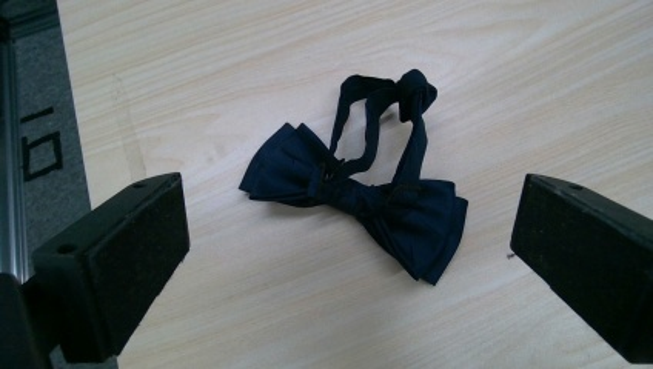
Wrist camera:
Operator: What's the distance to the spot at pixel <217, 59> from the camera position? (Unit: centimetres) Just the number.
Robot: 22.3
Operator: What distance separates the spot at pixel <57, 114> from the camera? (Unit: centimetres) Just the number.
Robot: 111.4
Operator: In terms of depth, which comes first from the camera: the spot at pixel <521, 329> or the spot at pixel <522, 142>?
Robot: spot at pixel <521, 329>
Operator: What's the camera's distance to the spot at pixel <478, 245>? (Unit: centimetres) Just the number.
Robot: 17.6
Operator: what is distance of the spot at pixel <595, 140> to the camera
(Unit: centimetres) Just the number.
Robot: 18.7
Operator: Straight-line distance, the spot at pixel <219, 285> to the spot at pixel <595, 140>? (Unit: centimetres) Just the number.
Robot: 22.4
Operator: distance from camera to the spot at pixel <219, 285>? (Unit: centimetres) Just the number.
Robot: 18.1
